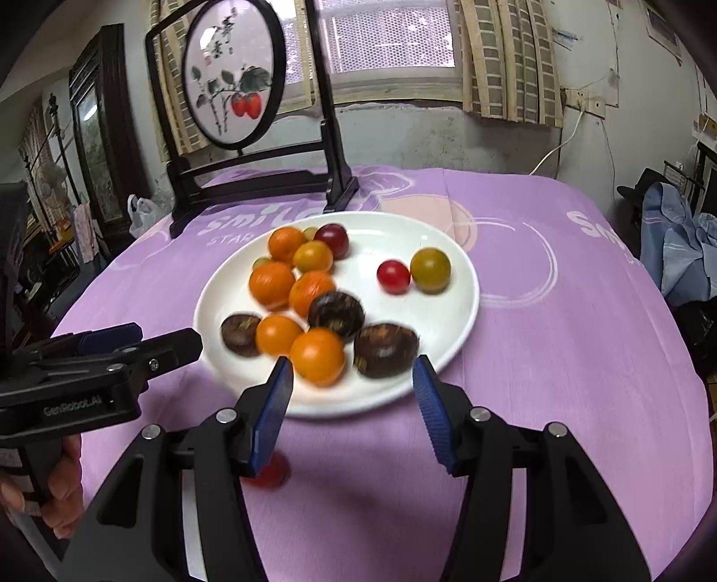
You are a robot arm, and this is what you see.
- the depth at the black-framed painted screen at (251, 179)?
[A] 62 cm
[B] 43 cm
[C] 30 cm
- B
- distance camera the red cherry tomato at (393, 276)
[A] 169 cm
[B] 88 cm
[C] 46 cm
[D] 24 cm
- D
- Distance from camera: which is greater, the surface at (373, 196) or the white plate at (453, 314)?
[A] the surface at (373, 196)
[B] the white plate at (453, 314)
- A
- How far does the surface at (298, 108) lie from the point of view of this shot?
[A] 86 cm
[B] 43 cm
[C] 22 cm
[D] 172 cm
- A
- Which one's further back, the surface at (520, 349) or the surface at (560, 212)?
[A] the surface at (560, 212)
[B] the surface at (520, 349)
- A
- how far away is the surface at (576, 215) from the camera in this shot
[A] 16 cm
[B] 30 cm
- B
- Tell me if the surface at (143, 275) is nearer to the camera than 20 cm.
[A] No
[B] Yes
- A
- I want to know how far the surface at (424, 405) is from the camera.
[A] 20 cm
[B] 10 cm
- B
